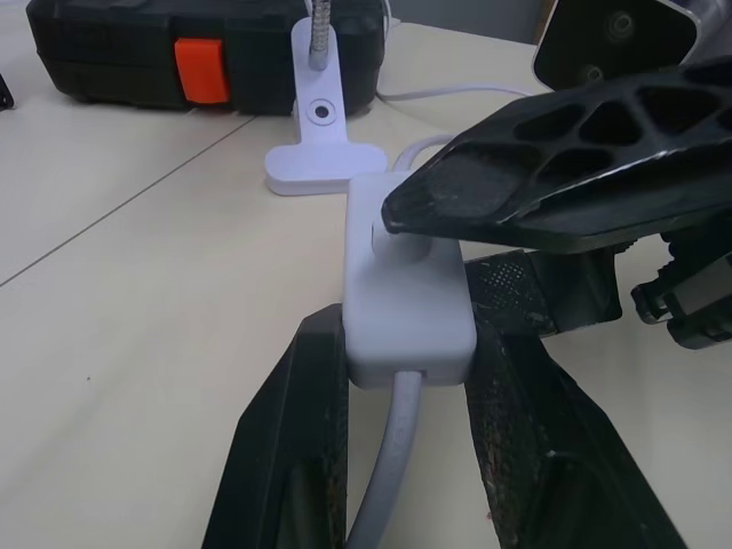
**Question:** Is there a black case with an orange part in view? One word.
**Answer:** Yes

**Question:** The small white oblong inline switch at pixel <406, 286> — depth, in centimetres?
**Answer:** 8.5

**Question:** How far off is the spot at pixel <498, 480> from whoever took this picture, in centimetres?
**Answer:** 7.1

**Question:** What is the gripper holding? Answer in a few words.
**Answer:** A white box on a cable

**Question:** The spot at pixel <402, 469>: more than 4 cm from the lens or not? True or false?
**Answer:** true

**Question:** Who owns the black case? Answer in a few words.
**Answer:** Can't tell from the photo

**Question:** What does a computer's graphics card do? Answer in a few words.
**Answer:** Renders images for the display

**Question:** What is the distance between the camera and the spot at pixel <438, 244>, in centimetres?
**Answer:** 9.0

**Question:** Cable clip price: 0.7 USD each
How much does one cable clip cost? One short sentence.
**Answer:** One cable clip costs 0.7 USD.

